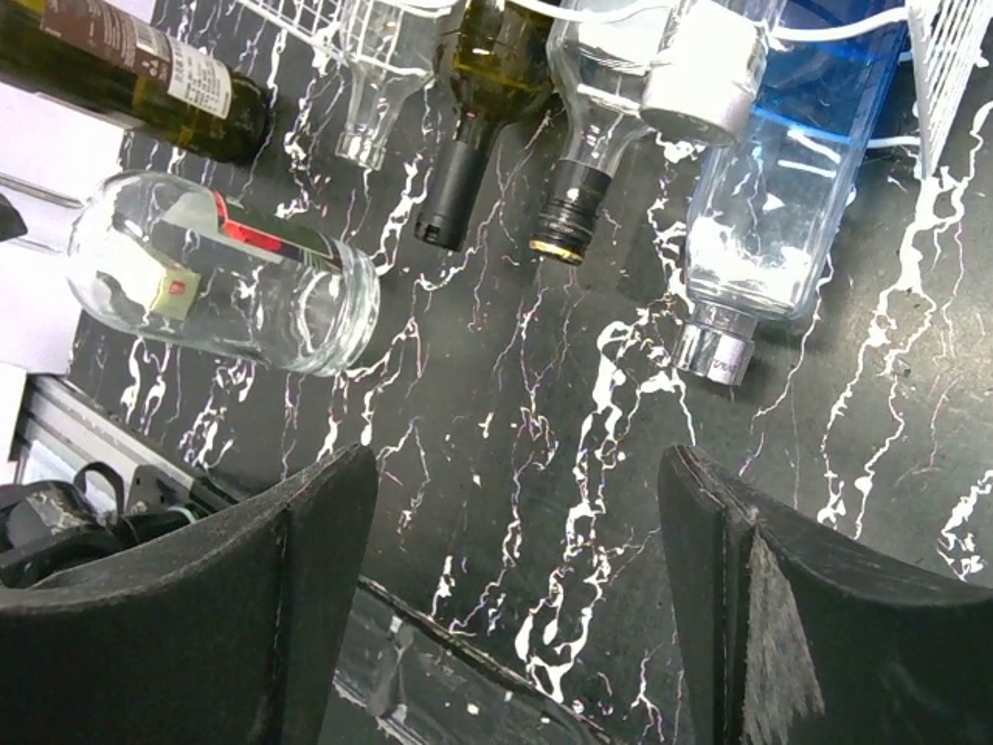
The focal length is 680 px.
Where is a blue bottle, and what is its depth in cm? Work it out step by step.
Pixel: (773, 187)
Edges: (703, 166), (841, 214)
Size in pixels = sqrt((841 - 703)**2 + (214 - 166)**2) = 146 px
Real size ~ 5.8 cm
Depth = focal length * real size / size in pixels = 680 * 5.8 / 146 = 27.0 cm
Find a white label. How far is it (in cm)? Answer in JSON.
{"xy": [197, 78], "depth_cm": 48.4}
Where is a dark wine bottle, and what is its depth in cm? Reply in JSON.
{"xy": [70, 50], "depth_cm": 41.9}
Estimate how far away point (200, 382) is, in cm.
56.2
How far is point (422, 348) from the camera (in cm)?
44.6
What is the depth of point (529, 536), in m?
0.396
